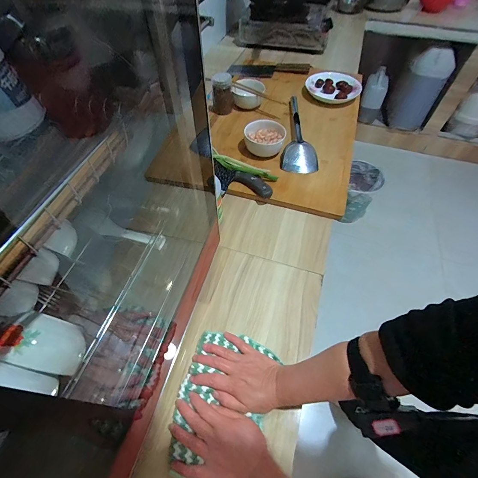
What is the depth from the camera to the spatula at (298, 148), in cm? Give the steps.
Opposite edges: (296, 96), (285, 171)
Actual size parallel to the image plane ≈ 21.2 cm
Apparent size = sqrt((296 - 285)^2 + (171 - 96)^2) = 76 px
Focal length ≈ 270 px
Distance from the camera = focal length * actual size / apparent size = 270 * 21.2 / 76 = 75.3 cm
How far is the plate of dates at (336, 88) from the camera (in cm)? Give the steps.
Opposite edges: (304, 86), (362, 86)
Actual size parallel to the image plane ≈ 18.5 cm
Apparent size = 362 - 304 = 58 px
Distance from the camera = focal length * actual size / apparent size = 270 * 18.5 / 58 = 86.1 cm
